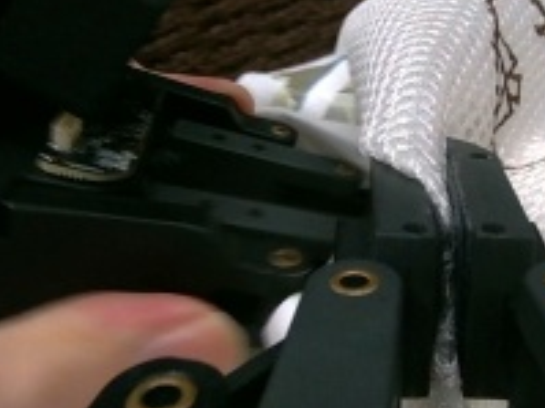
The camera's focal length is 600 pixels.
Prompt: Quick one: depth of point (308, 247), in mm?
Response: 98 mm

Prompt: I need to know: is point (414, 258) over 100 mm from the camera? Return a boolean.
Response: False

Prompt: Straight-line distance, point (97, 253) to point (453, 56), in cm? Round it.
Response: 7 cm

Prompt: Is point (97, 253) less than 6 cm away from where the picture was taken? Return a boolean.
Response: False

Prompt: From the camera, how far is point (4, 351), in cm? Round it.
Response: 10 cm

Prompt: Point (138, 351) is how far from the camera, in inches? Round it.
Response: 4 in

